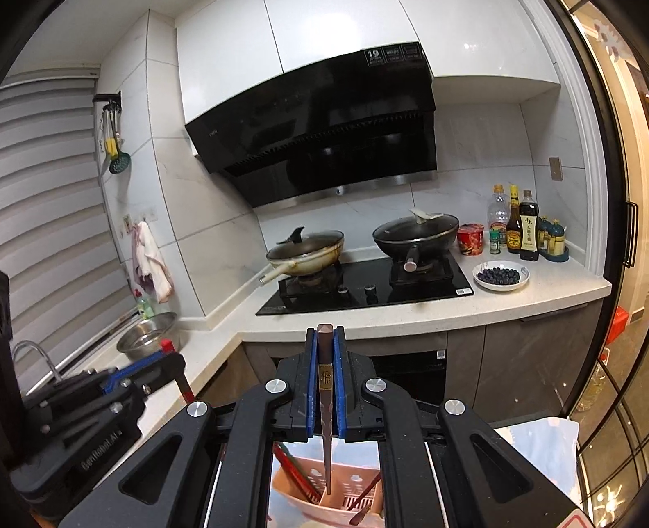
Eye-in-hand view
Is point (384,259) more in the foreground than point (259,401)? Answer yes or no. no
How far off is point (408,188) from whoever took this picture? 42.4 inches
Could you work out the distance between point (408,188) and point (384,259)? 13.7 inches
